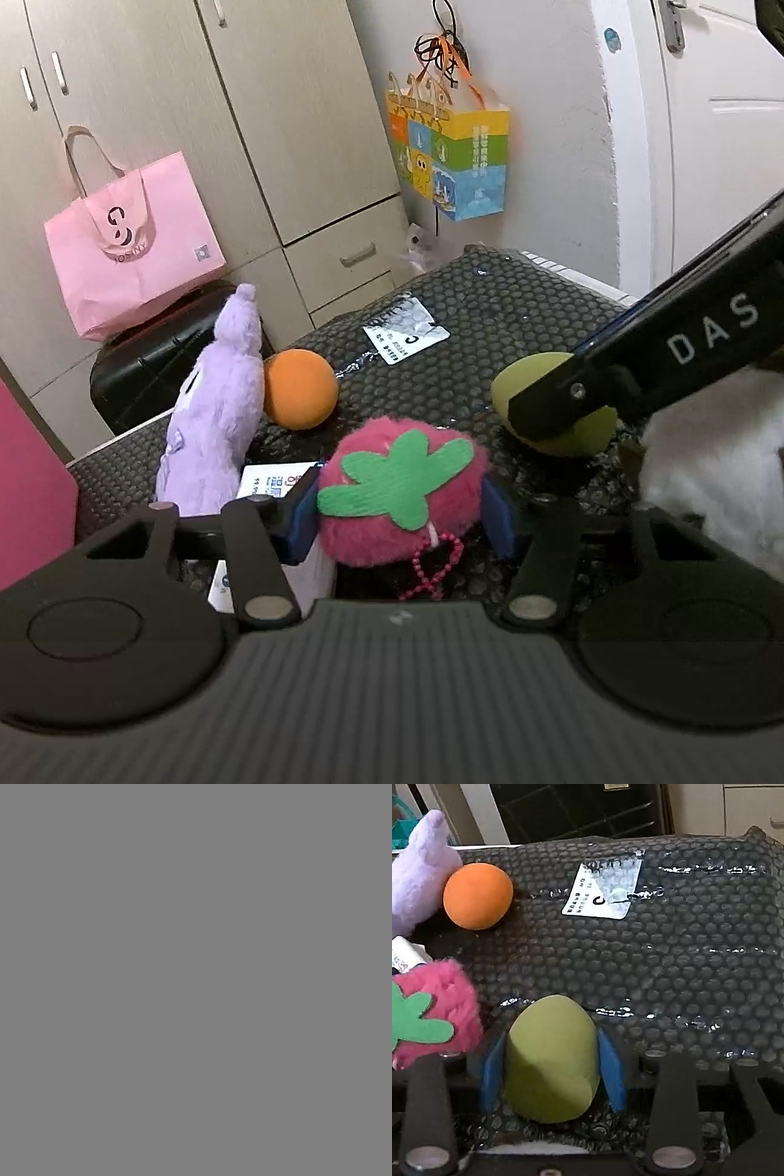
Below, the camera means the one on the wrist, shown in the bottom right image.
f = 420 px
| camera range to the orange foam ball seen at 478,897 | 23.7 centimeters. |
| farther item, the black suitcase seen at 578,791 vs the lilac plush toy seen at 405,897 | The black suitcase. |
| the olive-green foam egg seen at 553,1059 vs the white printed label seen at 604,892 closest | The olive-green foam egg. |
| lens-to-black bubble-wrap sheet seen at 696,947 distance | 20.2 centimeters. |
